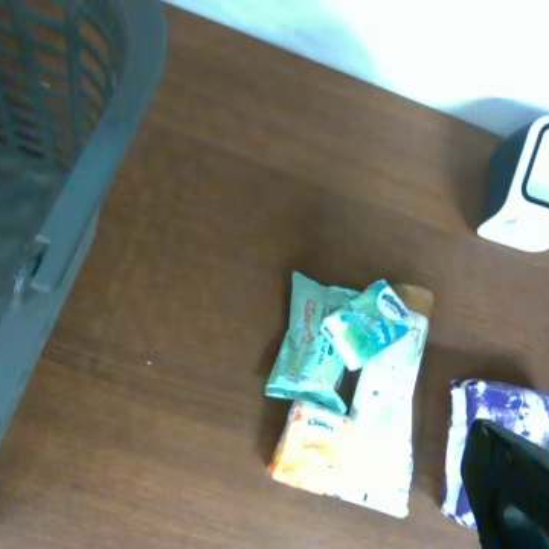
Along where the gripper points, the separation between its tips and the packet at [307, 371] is 30.4 cm.
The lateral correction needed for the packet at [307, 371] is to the right.
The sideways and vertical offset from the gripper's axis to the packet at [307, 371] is 7.9 cm to the right and 21.1 cm down.
